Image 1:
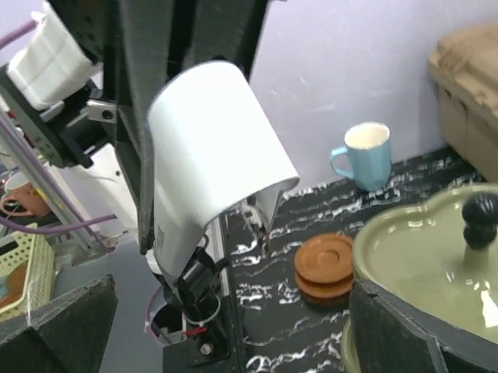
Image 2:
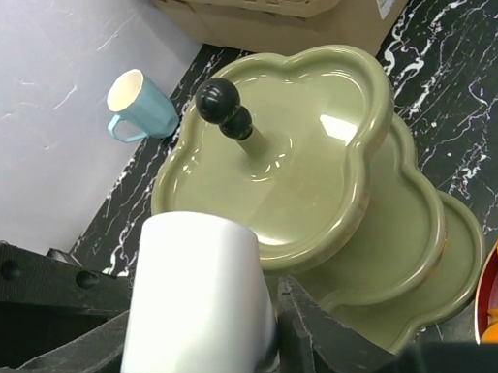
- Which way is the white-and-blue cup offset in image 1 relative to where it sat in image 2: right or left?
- right
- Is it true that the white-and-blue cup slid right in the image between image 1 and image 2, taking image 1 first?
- no
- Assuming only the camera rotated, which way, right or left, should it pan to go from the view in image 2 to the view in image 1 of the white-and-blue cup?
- left
